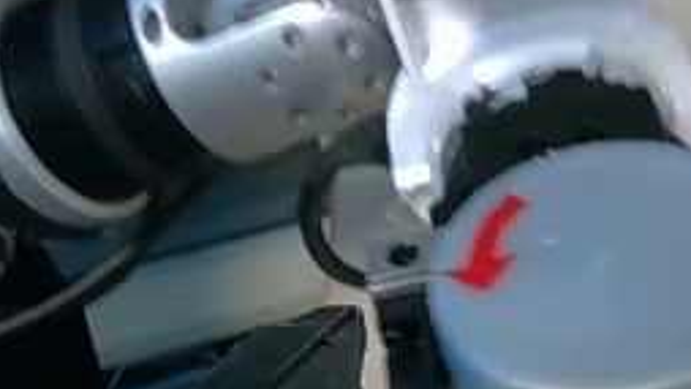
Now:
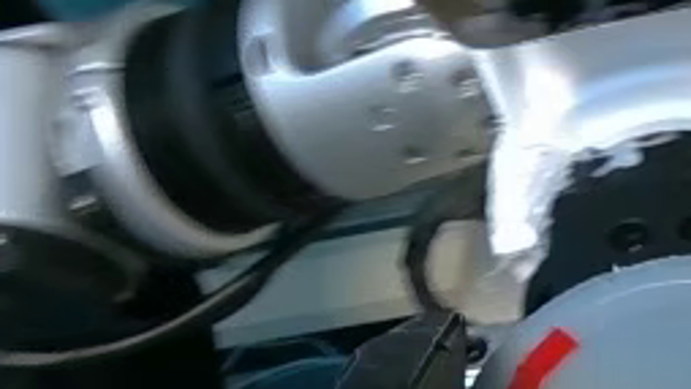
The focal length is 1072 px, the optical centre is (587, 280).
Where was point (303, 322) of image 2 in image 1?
[181, 334]
